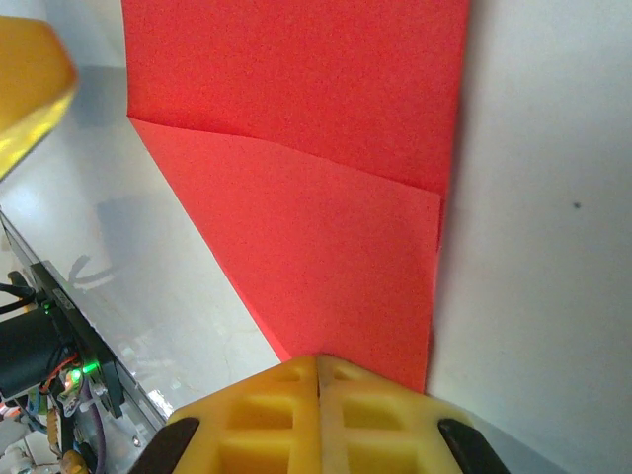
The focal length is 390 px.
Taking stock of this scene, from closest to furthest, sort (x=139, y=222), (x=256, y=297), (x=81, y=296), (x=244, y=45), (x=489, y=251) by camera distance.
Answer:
(x=489, y=251)
(x=244, y=45)
(x=256, y=297)
(x=139, y=222)
(x=81, y=296)

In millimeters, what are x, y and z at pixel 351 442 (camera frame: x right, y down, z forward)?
(6, 31, 58)

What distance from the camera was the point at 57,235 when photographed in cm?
28.8

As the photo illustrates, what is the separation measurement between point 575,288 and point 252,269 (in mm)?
72

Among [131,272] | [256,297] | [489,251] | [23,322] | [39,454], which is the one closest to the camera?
[489,251]

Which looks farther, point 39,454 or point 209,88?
point 39,454

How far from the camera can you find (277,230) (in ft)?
0.29

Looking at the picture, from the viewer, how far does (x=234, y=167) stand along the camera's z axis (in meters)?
0.09

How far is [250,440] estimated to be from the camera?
0.06m

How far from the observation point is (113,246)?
0.19 m

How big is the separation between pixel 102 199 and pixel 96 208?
0.050ft

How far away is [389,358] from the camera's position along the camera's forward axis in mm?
76

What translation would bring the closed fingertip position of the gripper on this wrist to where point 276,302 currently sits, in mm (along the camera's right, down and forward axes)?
(-11, -17, 5)

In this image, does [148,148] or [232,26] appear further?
[148,148]

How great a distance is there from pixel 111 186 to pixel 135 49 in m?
0.07

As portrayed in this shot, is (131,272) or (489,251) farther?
(131,272)

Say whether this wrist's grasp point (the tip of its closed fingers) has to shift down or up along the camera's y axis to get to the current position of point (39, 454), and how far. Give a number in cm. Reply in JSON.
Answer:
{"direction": "down", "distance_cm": 57.5}

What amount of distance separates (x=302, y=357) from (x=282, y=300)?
15 mm

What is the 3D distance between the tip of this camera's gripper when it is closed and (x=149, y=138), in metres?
0.09

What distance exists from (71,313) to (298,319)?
320mm

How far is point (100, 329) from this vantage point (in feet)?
0.95

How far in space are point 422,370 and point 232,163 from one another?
61mm

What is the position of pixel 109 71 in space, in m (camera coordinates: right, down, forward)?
(-0.068, -0.055, 0.128)

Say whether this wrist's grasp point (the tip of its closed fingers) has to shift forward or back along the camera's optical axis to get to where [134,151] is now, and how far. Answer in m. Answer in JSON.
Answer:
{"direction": "forward", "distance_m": 0.040}

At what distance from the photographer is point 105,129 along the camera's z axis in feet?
0.48

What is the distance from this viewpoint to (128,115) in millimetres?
124

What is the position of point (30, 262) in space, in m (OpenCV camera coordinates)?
(-0.341, 0.030, 0.461)
